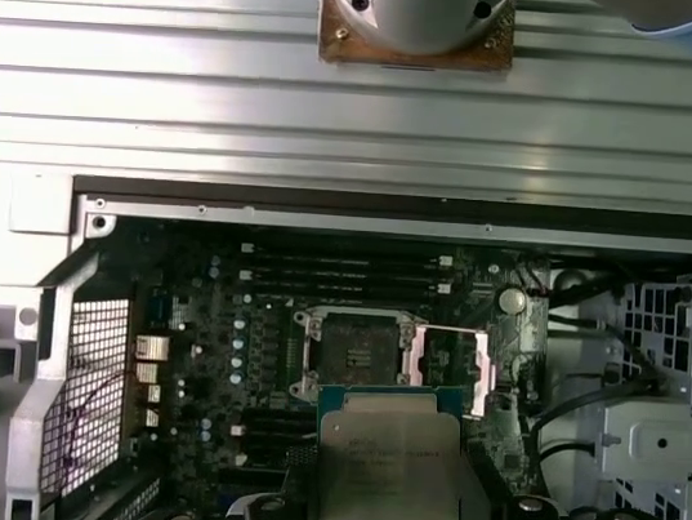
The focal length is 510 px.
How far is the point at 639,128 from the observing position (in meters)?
0.415

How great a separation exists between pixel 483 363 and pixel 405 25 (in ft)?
0.818

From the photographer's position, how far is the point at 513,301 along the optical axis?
383mm

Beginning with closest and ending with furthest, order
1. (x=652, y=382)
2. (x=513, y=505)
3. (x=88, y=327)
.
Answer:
(x=513, y=505)
(x=88, y=327)
(x=652, y=382)

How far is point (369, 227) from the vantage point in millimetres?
246

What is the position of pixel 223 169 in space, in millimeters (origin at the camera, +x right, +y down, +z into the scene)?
(-100, -74, 423)

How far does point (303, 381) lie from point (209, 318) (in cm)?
8.7

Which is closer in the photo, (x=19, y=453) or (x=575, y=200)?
(x=19, y=453)

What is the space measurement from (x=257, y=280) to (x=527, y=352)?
8.43 inches

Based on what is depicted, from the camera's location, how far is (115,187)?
249 millimetres

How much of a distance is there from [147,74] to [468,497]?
415 millimetres

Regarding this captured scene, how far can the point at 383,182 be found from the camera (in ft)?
1.376

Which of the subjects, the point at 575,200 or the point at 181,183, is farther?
the point at 575,200

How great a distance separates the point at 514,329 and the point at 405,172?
152mm

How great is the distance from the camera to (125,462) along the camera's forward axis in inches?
14.24

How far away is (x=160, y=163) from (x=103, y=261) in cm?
17.4

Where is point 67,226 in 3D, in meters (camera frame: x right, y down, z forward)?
(-0.134, -0.016, 0.249)

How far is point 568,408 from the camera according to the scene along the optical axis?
1.101 feet

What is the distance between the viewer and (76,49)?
1.415ft

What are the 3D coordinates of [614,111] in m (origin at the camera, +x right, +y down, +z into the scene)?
(0.222, -0.123, 0.416)

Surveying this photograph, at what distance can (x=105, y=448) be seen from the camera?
1.095 feet

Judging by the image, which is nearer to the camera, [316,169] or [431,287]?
[431,287]

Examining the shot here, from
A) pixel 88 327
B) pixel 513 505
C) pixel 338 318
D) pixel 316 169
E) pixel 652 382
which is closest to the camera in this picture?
pixel 513 505
